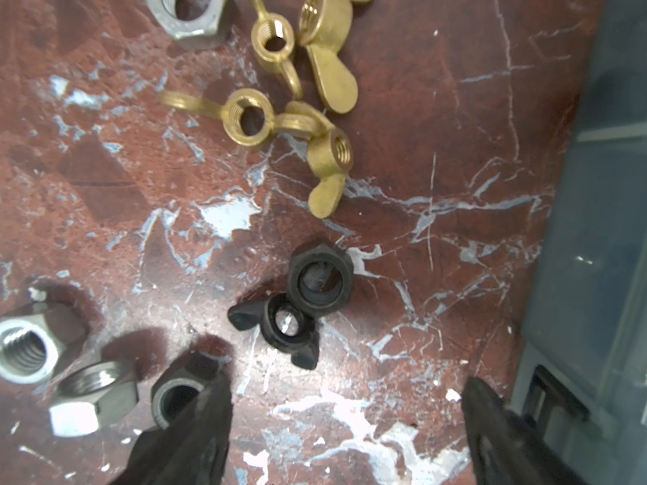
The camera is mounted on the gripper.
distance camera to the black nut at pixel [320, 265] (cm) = 11.6
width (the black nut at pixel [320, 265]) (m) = 0.023
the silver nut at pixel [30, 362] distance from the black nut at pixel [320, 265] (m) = 0.111
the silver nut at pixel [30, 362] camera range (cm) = 11.2
